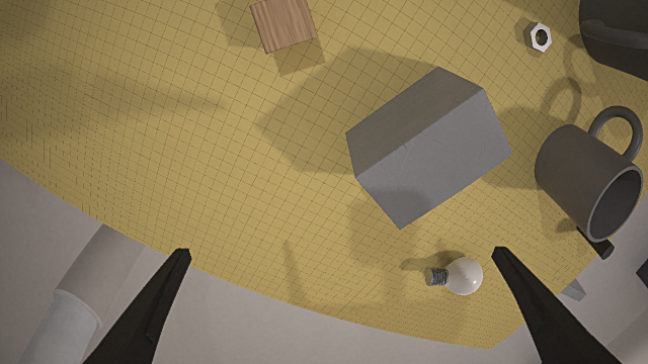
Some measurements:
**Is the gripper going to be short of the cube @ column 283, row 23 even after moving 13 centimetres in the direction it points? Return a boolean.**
false

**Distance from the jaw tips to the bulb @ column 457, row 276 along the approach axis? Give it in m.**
0.104 metres along the approach axis.

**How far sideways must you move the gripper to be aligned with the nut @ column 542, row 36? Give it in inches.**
Should be 6.0 inches right.

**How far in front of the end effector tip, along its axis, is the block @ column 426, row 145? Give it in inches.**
Close to 2.5 inches.

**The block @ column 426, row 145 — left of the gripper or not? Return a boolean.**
false

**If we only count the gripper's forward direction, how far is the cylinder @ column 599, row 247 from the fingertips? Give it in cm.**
About 8.7 centimetres.

